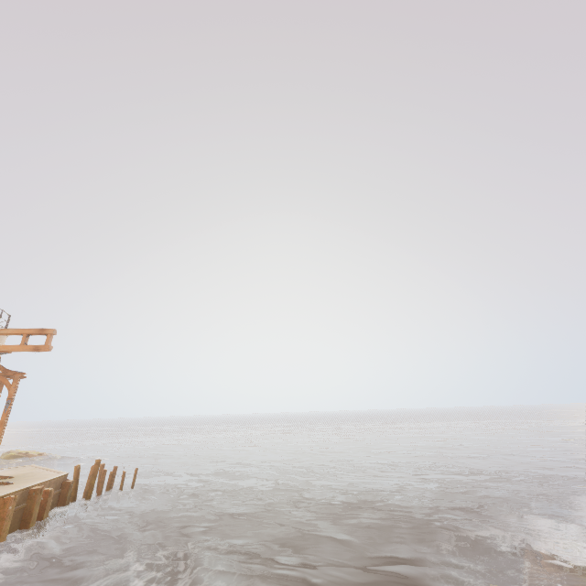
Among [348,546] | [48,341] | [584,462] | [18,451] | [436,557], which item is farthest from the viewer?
[18,451]

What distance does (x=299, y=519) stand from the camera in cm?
1503

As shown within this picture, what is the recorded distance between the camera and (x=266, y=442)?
53.2m

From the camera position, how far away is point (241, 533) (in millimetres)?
13562

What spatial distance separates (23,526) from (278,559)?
11.0m

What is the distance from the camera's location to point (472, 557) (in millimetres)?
10750

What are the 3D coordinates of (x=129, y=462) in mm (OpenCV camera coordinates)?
(-19680, 20452, 35281)

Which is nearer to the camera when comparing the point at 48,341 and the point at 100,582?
the point at 100,582

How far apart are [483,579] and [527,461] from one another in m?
25.6

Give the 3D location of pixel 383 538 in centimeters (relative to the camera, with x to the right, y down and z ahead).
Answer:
(385, 1049, 1250)

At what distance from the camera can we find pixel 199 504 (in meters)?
18.2

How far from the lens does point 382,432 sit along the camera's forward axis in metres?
66.8

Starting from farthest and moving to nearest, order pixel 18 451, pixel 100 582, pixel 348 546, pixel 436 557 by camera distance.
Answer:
pixel 18 451 > pixel 348 546 > pixel 436 557 > pixel 100 582

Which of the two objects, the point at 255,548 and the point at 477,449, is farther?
the point at 477,449

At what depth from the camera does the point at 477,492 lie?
61.5 ft

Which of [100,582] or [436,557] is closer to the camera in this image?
[100,582]

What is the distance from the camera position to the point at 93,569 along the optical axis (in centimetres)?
1073

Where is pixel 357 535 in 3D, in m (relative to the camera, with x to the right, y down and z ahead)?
(2.85, 10.71, 12.95)

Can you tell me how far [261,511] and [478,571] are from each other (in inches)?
426

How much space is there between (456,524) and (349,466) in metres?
16.1

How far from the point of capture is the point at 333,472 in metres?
25.9

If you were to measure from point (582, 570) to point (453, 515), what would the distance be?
6.86 m

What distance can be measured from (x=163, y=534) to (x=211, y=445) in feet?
137
